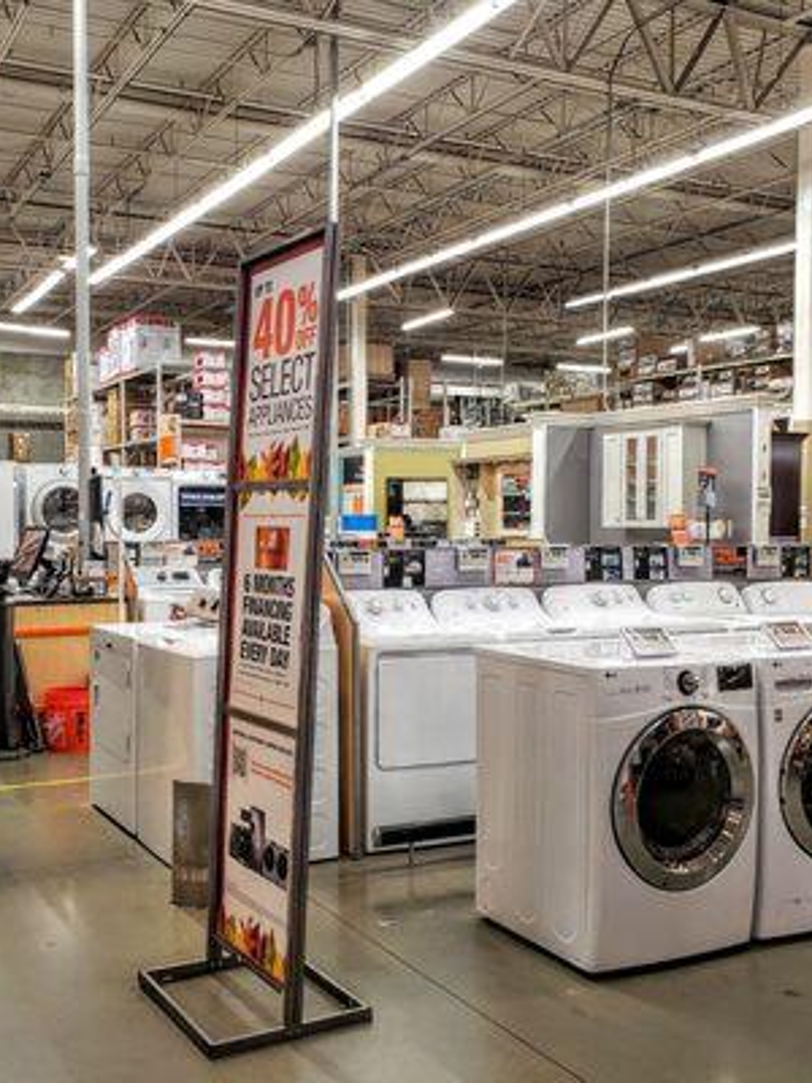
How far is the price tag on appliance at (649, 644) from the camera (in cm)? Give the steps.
Edges: (624, 642), (673, 643)
Physical span ≈ 16.1 cm
Span in pixels = sqrt((673 - 624)^2 + (643 - 642)^2) = 49 px
Focal length ≈ 1080 px
Distance from the camera = focal length * physical span / span in pixels = 1080 * 16.1 / 49 = 354.9 cm
